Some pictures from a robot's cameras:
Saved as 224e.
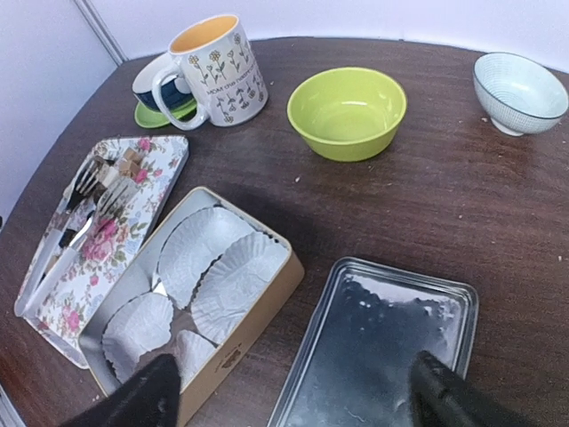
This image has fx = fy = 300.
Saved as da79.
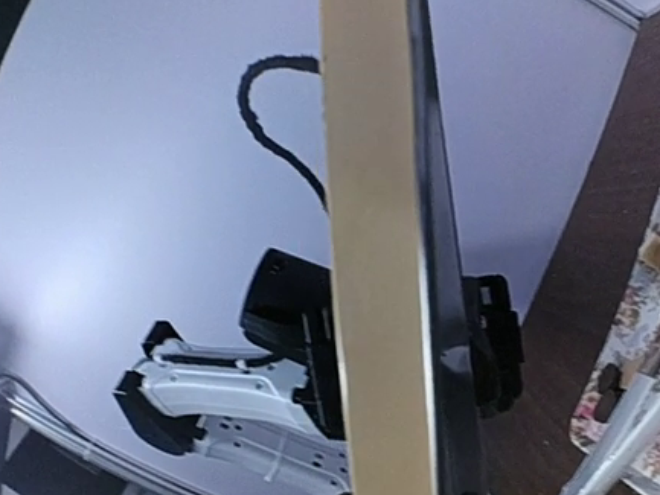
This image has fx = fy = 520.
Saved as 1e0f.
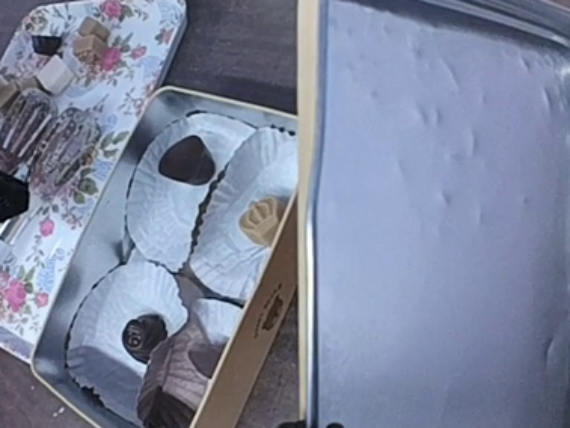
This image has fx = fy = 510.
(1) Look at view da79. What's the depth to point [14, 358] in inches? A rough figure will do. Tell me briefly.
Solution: Its depth is about 30 in.
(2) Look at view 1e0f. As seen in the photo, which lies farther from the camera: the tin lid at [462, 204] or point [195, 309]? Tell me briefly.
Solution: Point [195, 309] is further away.
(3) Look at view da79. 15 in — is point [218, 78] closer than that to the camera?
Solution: No.
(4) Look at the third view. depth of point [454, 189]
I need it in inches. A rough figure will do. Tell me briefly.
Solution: Looks like 4 in.
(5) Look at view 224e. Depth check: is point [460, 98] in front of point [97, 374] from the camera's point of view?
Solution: No.
